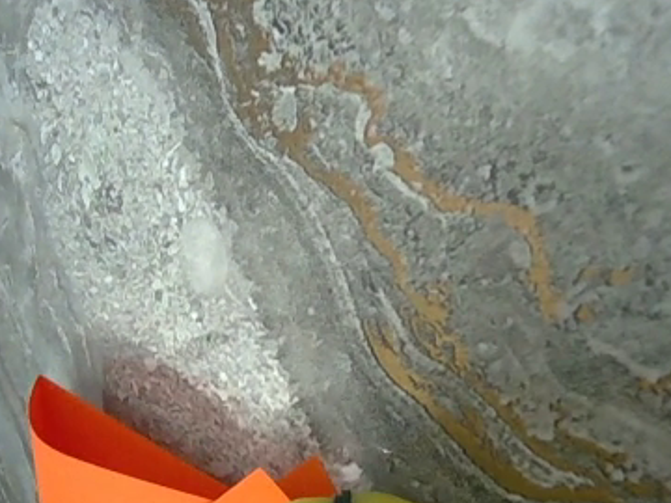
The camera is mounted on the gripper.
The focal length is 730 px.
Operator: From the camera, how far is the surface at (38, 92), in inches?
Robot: About 5.6 in.
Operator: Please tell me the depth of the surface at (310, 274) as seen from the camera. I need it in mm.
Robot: About 96 mm.
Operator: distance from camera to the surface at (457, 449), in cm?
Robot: About 8.3 cm.
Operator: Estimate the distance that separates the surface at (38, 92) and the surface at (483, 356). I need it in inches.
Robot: About 4.2 in.
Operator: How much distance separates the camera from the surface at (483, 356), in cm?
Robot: About 7.9 cm.
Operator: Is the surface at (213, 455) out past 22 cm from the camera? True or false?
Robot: False.
